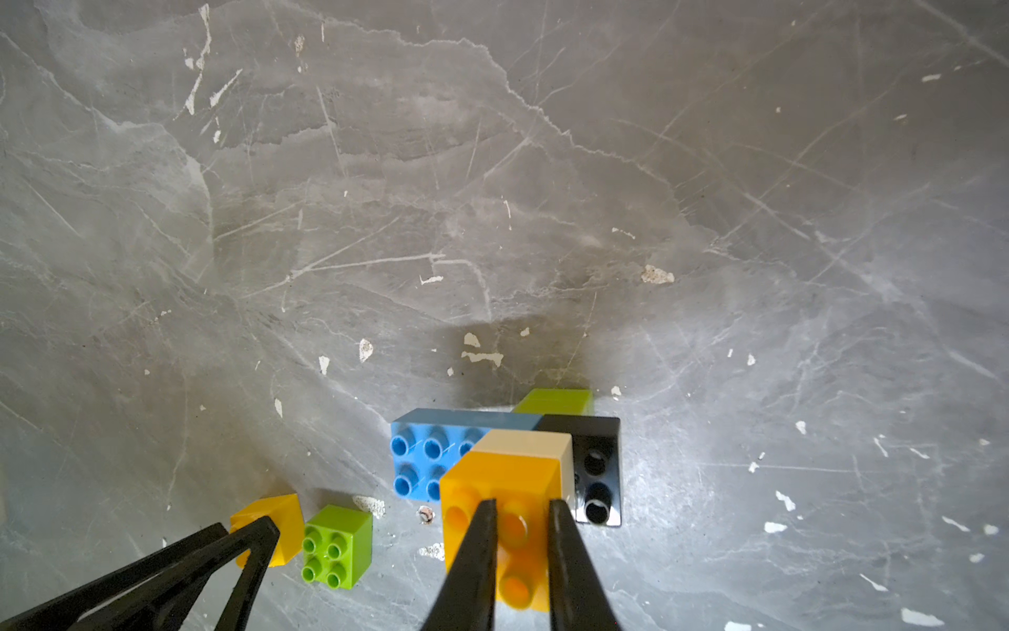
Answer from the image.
If the yellow brick @ [520, 480] were pushed to the green brick @ [338, 531], would it move closer to the viewer or farther from the viewer?
[A] farther [B] closer
Answer: A
In the camera view, which way is the yellow brick @ [520, 480] from the green brick @ [338, 531]: left or right?
[A] left [B] right
Answer: B
